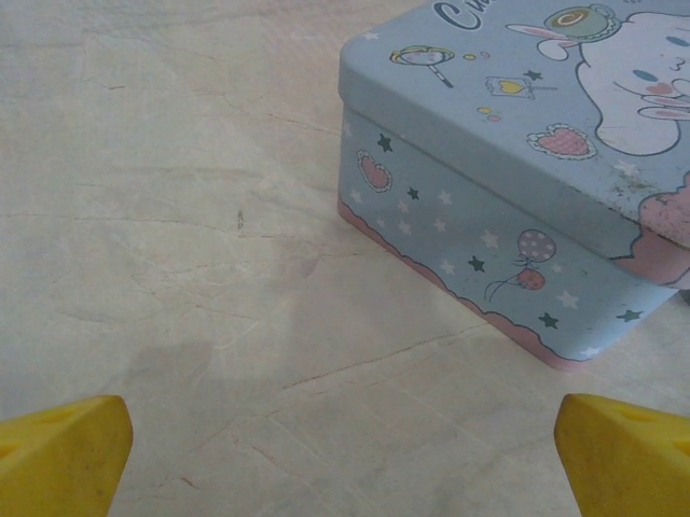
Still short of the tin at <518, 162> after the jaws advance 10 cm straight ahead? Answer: no
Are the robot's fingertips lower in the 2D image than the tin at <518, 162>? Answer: yes
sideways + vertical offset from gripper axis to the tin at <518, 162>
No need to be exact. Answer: right 0.05 m, then up 0.05 m
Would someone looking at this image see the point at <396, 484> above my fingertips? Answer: no
